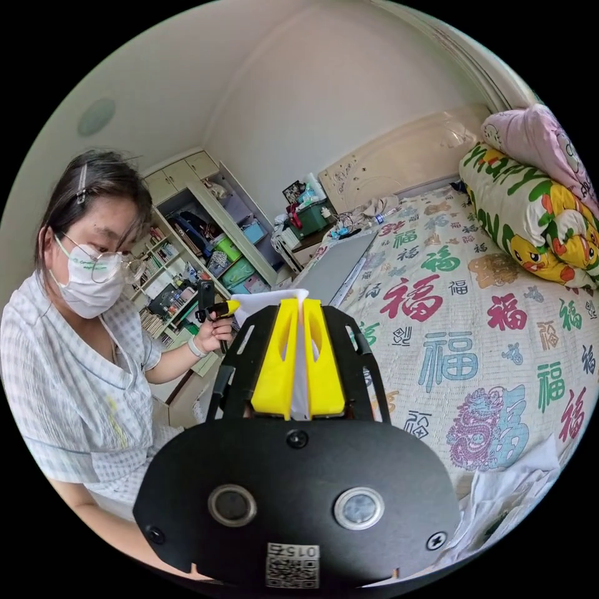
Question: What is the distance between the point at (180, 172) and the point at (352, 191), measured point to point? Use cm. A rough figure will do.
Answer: ~268 centimeters

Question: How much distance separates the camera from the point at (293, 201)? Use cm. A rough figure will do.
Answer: ~222 centimeters

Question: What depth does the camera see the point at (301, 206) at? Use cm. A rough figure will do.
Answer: ~185 centimeters

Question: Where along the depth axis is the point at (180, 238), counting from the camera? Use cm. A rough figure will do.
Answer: ~208 centimeters

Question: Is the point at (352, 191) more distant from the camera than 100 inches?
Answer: No

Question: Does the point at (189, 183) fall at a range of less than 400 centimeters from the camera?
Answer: Yes

